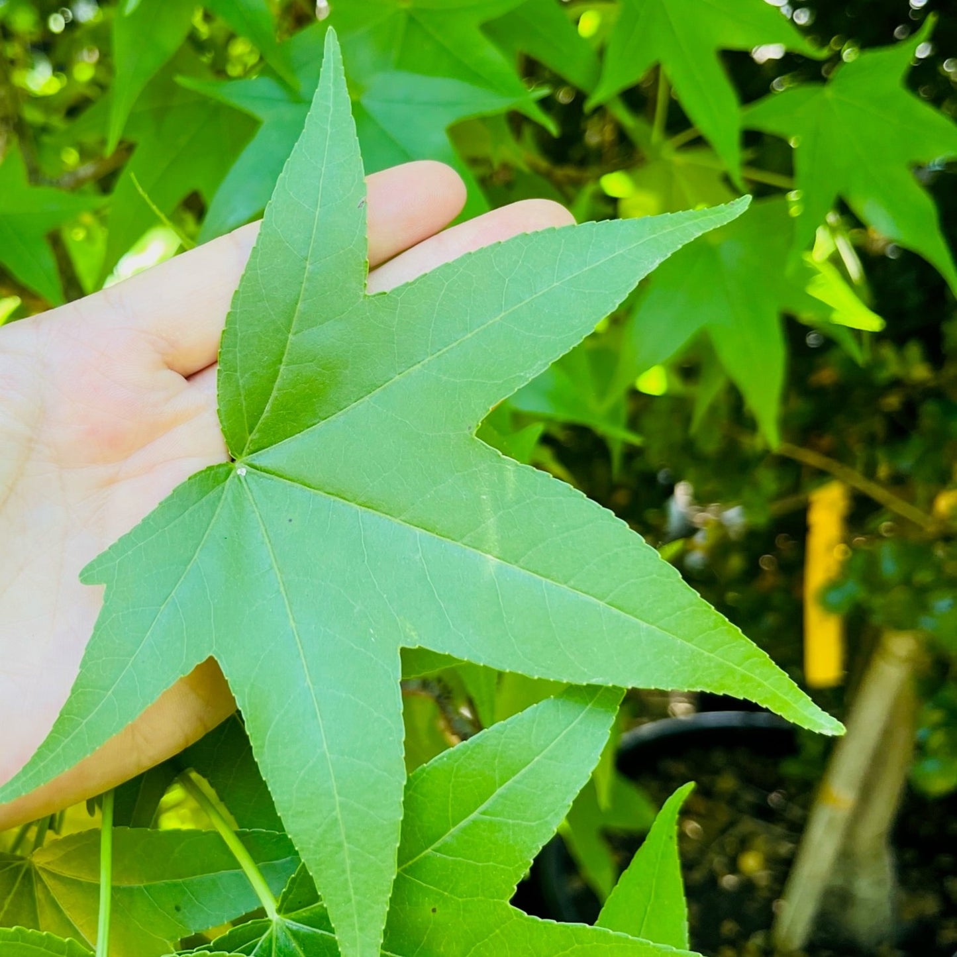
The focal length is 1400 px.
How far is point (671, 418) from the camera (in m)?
0.685
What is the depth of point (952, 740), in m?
0.604
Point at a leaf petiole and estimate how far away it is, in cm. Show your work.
Pixel: (232, 843)
Edges: (186, 770), (277, 916)
Size in the image = √((277 − 186)² + (916 − 770)²) = 172 px
Physical size ≈ 4.9 cm
Distance from the camera = focal length × physical size ÷ size in the image = 1400 × 4.9 ÷ 172 = 39.9 cm
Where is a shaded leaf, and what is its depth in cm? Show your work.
Pixel: (730, 305)
Edges: (632, 378), (791, 219)
Size in the image = √((791 − 632)² + (378 − 219)²) = 225 px
Physical size ≈ 8.4 cm
Distance from the camera = focal length × physical size ÷ size in the image = 1400 × 8.4 ÷ 225 = 52.3 cm
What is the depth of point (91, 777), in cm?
41.9
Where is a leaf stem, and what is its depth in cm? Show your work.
Pixel: (856, 483)
Edges: (782, 442), (933, 524)
Size in the image = √((933 − 782)² + (524 − 442)²) = 172 px
Physical size ≈ 8.2 cm
Distance from the camera = focal length × physical size ÷ size in the image = 1400 × 8.2 ÷ 172 = 66.7 cm
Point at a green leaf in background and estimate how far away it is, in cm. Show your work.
Pixel: (378, 124)
Edges: (240, 152), (516, 100)
Size in the image = √((516 − 240)² + (152 − 100)²) = 281 px
Physical size ≈ 9.3 cm
Distance from the camera = focal length × physical size ÷ size in the image = 1400 × 9.3 ÷ 281 = 46.3 cm
